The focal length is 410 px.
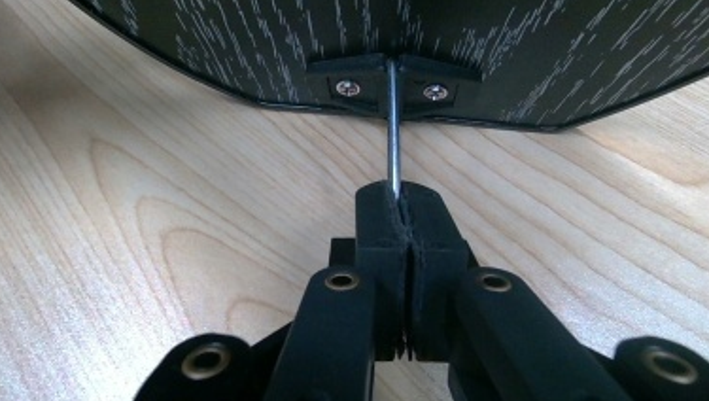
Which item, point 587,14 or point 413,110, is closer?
point 587,14

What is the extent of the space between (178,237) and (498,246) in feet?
0.291

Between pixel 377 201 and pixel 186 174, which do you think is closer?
pixel 377 201

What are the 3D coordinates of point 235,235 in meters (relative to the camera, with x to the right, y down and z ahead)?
(-0.033, 0.010, 0.115)

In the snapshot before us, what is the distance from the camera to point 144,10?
0.084m

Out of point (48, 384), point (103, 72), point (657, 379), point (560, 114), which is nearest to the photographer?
point (657, 379)

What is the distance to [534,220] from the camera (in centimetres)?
11.6

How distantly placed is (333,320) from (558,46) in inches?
3.16

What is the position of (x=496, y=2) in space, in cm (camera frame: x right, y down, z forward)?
(2.9, -4.1, 8.4)

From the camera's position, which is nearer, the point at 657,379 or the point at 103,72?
the point at 657,379

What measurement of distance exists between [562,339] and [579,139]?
0.095 metres

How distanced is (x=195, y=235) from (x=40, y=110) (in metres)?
0.079

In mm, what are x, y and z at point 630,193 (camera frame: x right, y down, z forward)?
(82, -2, 120)

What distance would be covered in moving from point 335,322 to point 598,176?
4.01 inches

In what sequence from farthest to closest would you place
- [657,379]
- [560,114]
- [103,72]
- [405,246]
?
[103,72] > [560,114] > [405,246] > [657,379]

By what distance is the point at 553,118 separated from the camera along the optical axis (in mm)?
124

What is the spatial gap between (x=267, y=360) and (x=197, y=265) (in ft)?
0.182

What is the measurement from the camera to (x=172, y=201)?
0.121 m

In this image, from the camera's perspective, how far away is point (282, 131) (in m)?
0.134

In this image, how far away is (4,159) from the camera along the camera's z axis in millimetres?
130

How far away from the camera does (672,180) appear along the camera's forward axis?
0.122 m

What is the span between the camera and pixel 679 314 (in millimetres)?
102

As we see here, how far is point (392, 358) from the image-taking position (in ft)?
0.274
